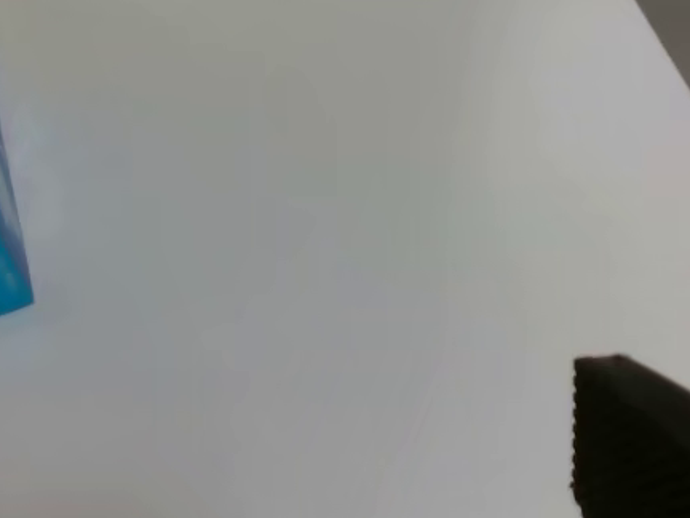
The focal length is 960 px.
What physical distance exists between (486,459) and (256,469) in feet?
0.259

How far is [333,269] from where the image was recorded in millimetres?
379

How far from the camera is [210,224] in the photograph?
1.292ft

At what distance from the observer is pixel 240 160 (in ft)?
1.356

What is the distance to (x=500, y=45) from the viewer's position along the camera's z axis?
0.449 meters

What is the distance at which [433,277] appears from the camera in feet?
1.233

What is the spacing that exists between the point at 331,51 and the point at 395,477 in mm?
210

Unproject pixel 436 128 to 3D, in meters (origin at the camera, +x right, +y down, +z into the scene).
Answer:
(0.040, -0.057, 0.420)

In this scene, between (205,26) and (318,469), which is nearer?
(318,469)

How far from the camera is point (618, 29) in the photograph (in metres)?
0.453

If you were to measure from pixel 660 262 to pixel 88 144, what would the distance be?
245 millimetres

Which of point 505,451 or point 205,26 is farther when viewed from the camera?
point 205,26

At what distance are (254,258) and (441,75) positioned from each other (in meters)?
0.128

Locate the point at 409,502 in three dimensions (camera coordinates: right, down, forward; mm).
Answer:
(22, 81, 325)

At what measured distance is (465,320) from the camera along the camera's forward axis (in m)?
0.365

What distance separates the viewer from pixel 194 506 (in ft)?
1.072

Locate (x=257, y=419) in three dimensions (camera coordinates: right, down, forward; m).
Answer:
(-0.031, 0.057, 0.344)

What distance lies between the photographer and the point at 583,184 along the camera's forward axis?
400 mm

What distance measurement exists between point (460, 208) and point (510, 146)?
0.041m

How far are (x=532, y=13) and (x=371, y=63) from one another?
0.084 m
